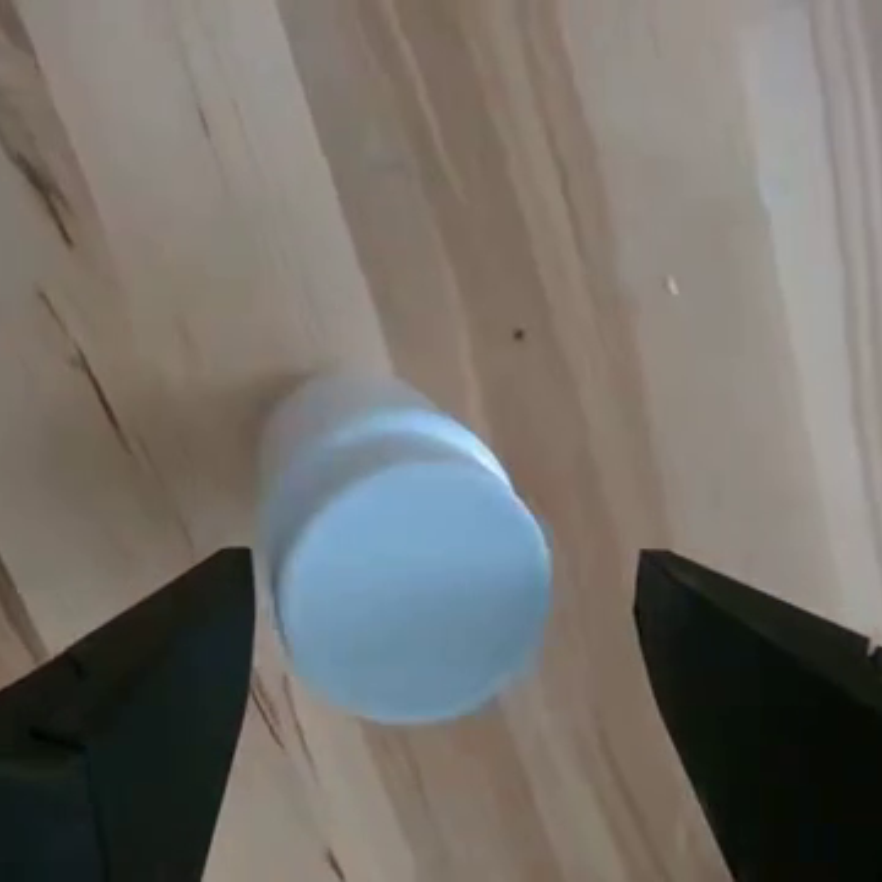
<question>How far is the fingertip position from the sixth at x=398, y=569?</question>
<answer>The distance from the fingertips to the sixth at x=398, y=569 is 1.6 cm.</answer>
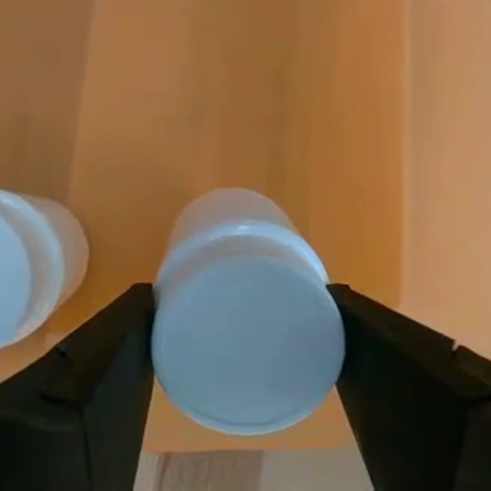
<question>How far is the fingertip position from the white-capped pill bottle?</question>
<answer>The distance from the fingertips to the white-capped pill bottle is 2.5 cm.</answer>
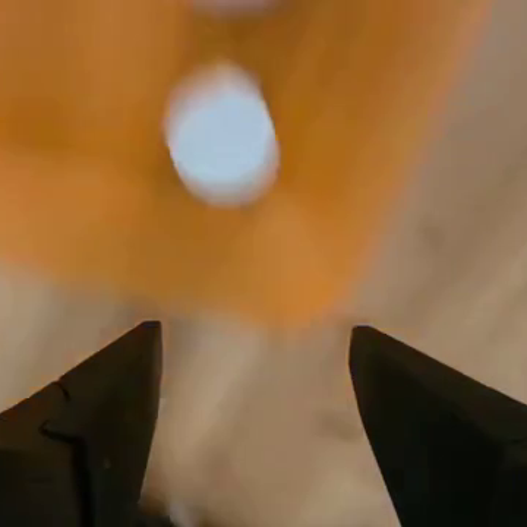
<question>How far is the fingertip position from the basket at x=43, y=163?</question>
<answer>The distance from the fingertips to the basket at x=43, y=163 is 12.7 cm.</answer>
